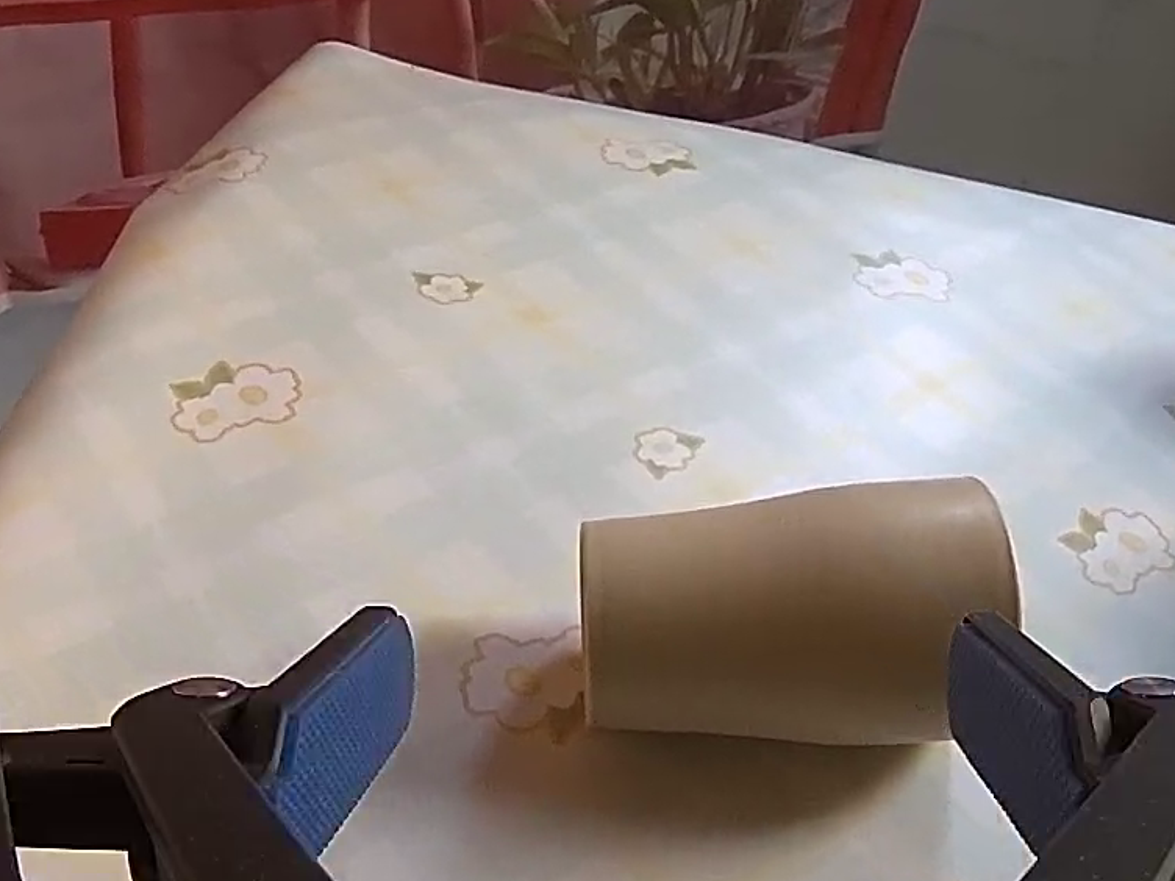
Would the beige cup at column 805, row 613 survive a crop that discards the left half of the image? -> yes
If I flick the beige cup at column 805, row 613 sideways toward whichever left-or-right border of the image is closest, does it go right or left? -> right
